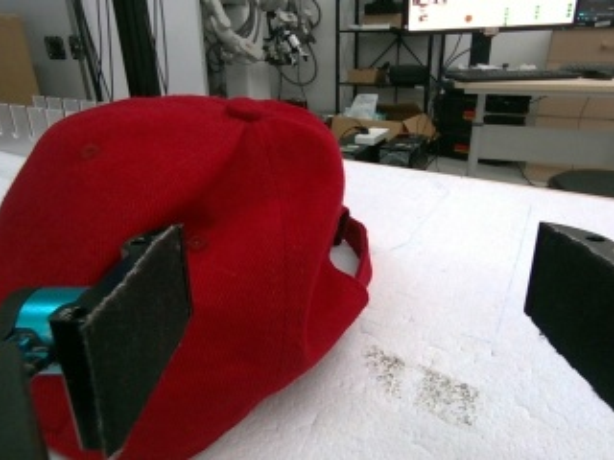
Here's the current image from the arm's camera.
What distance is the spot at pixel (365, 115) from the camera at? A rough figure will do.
Roughly 2.7m.
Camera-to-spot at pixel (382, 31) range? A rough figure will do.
I'd estimate 3.0m.
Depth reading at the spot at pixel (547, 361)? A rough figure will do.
Roughly 0.2m.
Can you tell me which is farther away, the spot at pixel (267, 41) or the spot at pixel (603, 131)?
That would be the spot at pixel (267, 41).
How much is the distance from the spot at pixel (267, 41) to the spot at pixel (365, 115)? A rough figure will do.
About 1.1m, straight-line.
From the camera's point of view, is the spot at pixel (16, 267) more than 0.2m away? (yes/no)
no
